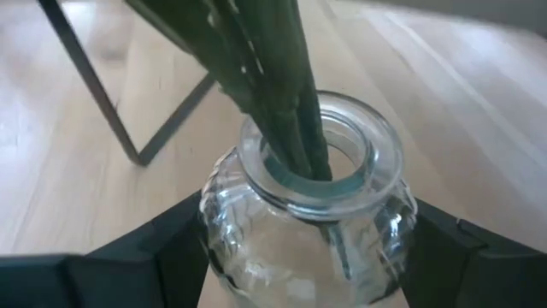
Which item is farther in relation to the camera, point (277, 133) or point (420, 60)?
point (420, 60)

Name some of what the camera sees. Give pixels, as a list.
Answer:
- clear glass vase (298, 223)

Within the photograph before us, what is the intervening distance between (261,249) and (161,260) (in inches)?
1.05

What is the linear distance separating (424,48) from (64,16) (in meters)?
0.330

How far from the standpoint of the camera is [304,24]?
335 mm

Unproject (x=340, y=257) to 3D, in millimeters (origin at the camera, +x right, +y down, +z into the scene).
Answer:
(18, 28, 73)

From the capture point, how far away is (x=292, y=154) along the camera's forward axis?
73mm

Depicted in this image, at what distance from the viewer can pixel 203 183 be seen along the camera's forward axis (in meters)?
0.191

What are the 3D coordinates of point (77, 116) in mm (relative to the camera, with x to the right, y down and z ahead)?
(-163, -30, 229)

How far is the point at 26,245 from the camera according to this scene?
0.529 ft

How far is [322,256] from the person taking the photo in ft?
0.242

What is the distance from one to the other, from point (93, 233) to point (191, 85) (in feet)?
0.477

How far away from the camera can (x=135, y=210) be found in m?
0.177

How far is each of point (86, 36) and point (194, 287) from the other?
33.8 centimetres

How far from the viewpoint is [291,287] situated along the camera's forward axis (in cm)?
7.4

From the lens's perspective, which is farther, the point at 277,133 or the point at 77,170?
the point at 77,170

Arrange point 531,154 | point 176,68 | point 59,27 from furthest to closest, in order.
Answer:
point 176,68 > point 531,154 > point 59,27

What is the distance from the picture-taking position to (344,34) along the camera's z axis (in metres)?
0.324
